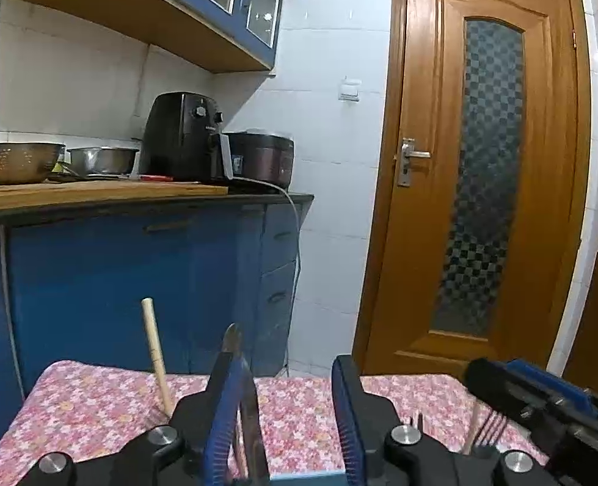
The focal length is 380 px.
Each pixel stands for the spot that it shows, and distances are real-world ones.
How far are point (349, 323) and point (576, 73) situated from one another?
4.945 feet

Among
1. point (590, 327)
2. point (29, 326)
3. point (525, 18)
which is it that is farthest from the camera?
point (525, 18)

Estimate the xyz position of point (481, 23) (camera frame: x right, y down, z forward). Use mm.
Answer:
(752, -921, 1228)

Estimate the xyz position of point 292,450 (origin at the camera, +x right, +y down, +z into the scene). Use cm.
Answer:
(-0.5, 20.1, 32.6)

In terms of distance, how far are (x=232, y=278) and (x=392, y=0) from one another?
131.8 cm

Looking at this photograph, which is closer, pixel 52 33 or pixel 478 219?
pixel 52 33

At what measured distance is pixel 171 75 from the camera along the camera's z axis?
1.348m

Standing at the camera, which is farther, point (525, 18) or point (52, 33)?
point (525, 18)

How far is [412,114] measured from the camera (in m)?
1.353

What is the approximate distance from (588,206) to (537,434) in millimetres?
1568

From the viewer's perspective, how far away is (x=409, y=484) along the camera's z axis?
0.211 ft

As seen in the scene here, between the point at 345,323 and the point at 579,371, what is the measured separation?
1016mm

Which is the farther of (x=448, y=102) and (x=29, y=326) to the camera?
(x=448, y=102)

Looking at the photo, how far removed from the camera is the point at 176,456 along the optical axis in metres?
0.071

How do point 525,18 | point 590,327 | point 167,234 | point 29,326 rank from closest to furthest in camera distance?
point 29,326 → point 167,234 → point 590,327 → point 525,18

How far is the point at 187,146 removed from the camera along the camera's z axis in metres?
1.064

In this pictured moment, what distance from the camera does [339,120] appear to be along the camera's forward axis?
1.493 m

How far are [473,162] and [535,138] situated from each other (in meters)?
0.300

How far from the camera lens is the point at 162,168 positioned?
1.080 m

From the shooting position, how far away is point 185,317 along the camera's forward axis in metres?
0.842

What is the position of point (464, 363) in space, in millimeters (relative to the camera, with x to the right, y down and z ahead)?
(695, 492, 1402)

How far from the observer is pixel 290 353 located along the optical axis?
1672mm

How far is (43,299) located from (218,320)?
584 mm
